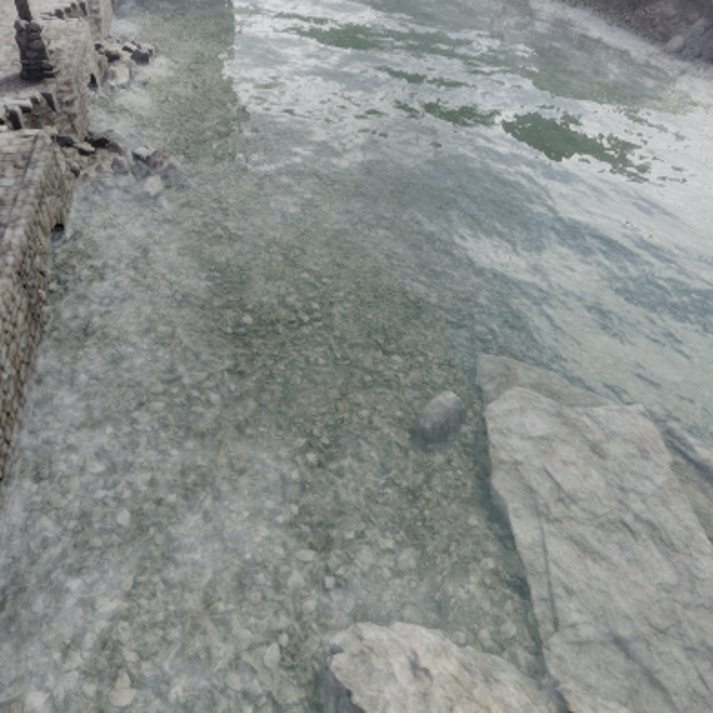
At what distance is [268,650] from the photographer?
23.1ft

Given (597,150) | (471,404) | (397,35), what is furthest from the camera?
(397,35)

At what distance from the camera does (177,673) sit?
677 cm

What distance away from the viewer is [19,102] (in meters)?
12.4

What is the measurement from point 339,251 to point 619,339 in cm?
598

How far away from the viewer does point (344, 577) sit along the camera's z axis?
25.6ft

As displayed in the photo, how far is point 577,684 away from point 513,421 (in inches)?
142

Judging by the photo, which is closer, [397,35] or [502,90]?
[502,90]

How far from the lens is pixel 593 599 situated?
7.72 meters

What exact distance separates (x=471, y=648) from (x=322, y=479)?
9.35 feet

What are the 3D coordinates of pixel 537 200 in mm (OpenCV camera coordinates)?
(4750, -4160, 15200)

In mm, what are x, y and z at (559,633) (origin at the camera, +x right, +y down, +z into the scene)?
(2415, 3278, 7490)

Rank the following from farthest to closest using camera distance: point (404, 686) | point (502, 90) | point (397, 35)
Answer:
point (397, 35), point (502, 90), point (404, 686)

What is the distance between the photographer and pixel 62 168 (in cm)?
1266

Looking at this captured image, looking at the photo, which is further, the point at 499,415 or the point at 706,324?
the point at 706,324

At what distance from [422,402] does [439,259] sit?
13.9ft

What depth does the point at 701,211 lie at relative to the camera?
15291mm

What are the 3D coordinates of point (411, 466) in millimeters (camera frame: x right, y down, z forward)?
(821, 1621, 9109)

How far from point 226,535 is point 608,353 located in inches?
305

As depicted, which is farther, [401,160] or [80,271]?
[401,160]

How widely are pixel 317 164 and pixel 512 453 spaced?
32.1 ft

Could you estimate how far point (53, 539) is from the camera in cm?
753

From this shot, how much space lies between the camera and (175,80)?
1832 centimetres
